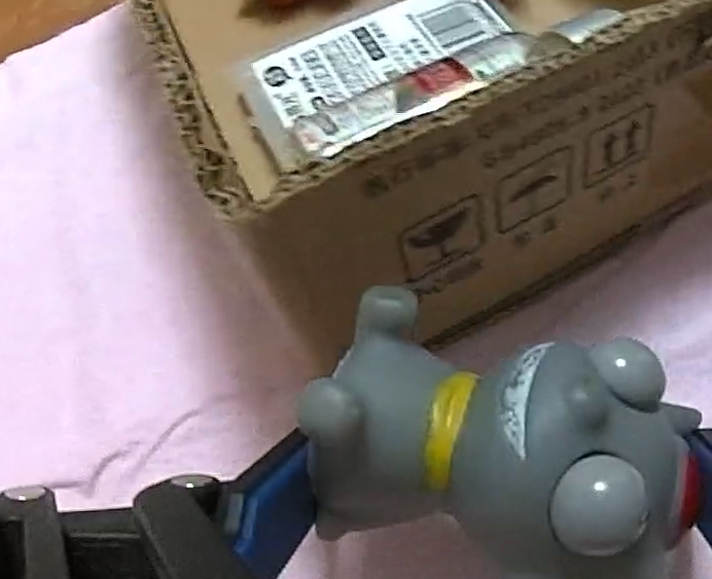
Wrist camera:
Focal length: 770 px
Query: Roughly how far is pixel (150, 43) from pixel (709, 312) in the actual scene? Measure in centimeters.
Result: Roughly 16.0 cm in a straight line.
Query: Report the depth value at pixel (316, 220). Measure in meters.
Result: 0.144 m from the camera.
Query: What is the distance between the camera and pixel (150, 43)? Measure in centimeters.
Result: I'd say 17.8 cm.
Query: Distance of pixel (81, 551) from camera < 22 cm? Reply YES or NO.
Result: YES
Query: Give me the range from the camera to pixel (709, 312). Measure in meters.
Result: It's roughly 0.189 m from the lens.
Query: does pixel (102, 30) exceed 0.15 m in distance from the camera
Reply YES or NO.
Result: YES
